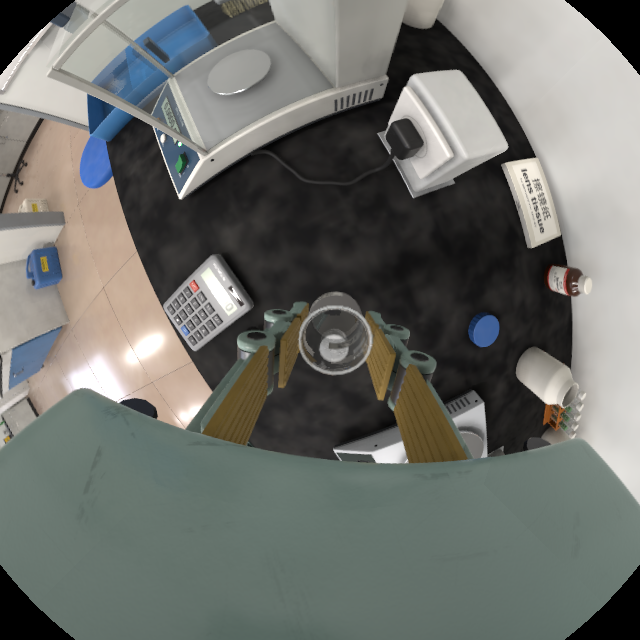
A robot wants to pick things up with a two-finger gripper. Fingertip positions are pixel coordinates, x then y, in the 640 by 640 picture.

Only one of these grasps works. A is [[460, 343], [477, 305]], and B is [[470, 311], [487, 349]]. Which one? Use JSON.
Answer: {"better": "B", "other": "slips"}

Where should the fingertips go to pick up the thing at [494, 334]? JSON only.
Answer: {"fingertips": [[470, 348], [492, 308]]}

